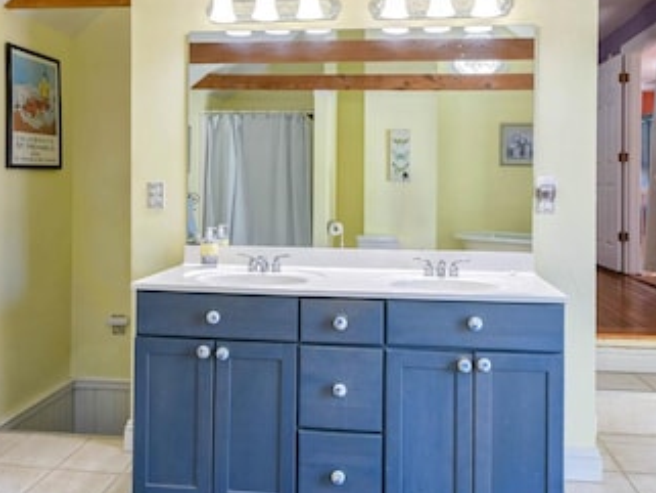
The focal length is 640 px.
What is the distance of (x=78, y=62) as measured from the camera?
144 inches

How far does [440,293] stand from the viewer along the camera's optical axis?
223 cm

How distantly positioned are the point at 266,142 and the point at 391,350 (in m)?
1.18

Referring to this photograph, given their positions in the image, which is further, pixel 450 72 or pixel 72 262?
pixel 72 262

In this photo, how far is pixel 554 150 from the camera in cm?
272

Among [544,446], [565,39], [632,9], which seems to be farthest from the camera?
[632,9]

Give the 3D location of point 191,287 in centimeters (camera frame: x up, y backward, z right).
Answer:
(-14, -232, -49)

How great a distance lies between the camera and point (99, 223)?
3.71 meters

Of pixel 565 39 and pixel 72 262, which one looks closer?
pixel 565 39

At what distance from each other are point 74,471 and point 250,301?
1.24 meters

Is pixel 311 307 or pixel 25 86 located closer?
pixel 311 307

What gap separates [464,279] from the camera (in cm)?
266

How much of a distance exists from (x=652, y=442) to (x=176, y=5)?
3.08 meters

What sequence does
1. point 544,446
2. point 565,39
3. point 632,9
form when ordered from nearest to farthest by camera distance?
point 544,446, point 565,39, point 632,9

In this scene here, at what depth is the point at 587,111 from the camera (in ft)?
8.82

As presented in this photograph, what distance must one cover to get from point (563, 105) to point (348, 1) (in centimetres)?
104

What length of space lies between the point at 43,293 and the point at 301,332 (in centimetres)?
192

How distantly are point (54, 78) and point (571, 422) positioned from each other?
3.12m

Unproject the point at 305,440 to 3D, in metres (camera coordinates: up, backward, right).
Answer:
(-0.68, -2.30, -0.08)

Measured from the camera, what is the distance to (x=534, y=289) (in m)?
2.34

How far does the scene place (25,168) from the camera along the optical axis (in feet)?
10.8

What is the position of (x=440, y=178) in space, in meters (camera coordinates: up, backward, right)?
(0.30, -2.82, 0.50)

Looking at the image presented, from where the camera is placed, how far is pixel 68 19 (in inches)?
135
